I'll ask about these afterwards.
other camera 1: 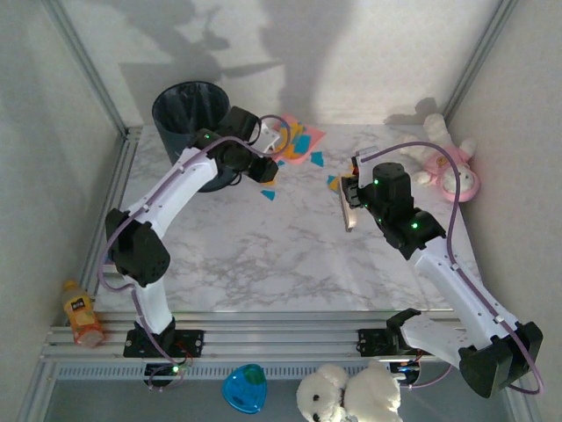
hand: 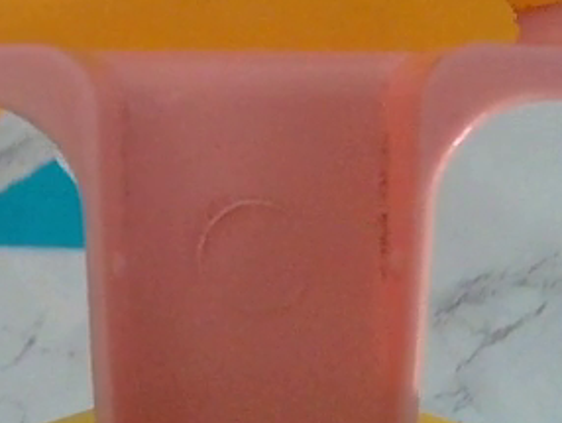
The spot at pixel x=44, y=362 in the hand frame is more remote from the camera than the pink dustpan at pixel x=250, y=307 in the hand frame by 23 centimetres.
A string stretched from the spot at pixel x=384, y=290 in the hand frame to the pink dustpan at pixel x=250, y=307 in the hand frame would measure 1 centimetre.
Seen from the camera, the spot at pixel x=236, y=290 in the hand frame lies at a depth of 6 centimetres.
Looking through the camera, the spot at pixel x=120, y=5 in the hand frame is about 8 centimetres away.
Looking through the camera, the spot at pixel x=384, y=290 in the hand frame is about 6 centimetres away.
